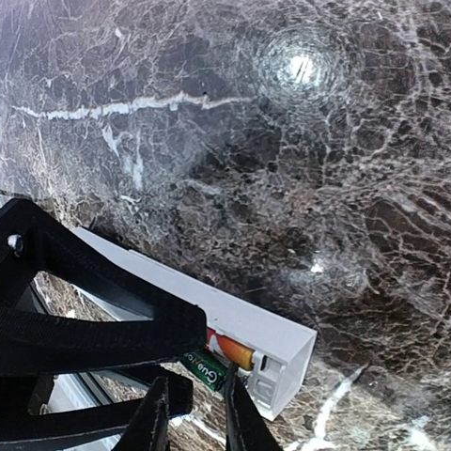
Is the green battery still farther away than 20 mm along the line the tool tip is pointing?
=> Nope
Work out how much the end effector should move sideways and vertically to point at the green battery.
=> Right: 2 mm, up: 1 mm
